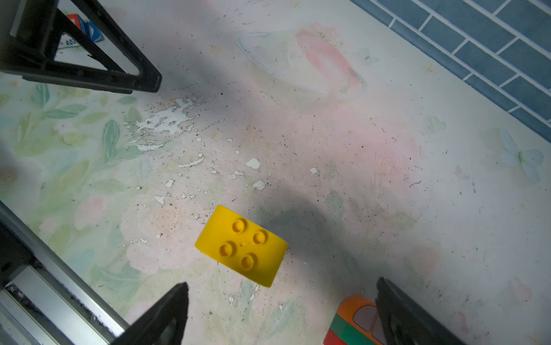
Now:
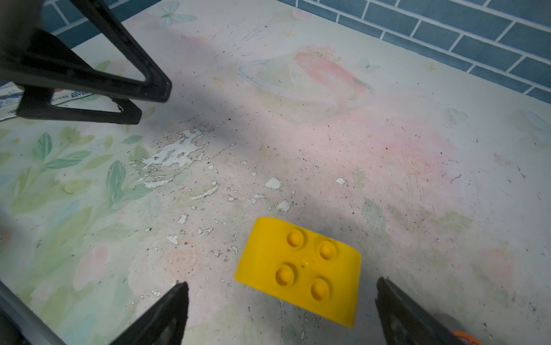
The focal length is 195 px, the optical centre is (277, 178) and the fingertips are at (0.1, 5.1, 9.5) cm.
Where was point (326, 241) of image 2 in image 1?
[260, 231]
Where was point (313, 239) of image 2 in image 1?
[251, 228]
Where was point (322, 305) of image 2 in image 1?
[247, 272]
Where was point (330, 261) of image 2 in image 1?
[260, 245]
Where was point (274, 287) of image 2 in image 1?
[218, 256]
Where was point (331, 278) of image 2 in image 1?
[257, 256]
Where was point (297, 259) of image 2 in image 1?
[237, 240]
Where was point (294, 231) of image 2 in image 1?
[238, 221]
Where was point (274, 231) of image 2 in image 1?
[224, 219]
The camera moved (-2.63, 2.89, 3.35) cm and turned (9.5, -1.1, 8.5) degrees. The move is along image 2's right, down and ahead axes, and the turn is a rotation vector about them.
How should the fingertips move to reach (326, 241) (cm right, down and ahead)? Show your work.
In image 1: (260, 231)
Lens distortion: small
Corrected for the turn = (260, 231) rotated by (-9.5, 1.1, -8.5) degrees = (274, 269)
Disparity in x = 274 − 326 = -52 px
Pixels from centre = 274 − 277 = -3 px
Depth = (focal length × move right − pixels from centre × move ahead) / disparity = (195 × (-2.63) − (-3) × 3.35) / (-52) = (-512.85 − (-10.05)) / (-52) = -502.8 / (-52) = 9.7 cm
Right of the camera ≈ 2.4 cm
Down from the camera ≈ 2.9 cm
From the fingertips = (right, down, depth) − fingertips = (2.4, 2.9, 9.7) − (0.1, 5.1, 9.5) = (2.3, -2.2, 0.2) cm
Is that point where the fingertips would close? no
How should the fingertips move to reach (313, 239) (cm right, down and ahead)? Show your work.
In image 1: (251, 228)
Lens distortion: small
Corrected for the turn = (251, 228) rotated by (-9.5, 1.1, -8.5) degrees = (264, 267)
Disparity in x = 264 − 313 = -49 px
Pixels from centre = 264 − 277 = -13 px
Depth = (focal length × move right − pixels from centre × move ahead) / disparity = (195 × (-2.63) − (-13) × 3.35) / (-49) = (-512.85 − (-43.55)) / (-49) = -469.3 / (-49) = 9.6 cm
Right of the camera ≈ 1.8 cm
Down from the camera ≈ 2.8 cm
From the fingertips = (right, down, depth) − fingertips = (1.8, 2.8, 9.6) − (0.1, 5.1, 9.5) = (1.7, -2.3, 0.1) cm
Is that point where the fingertips would close? no
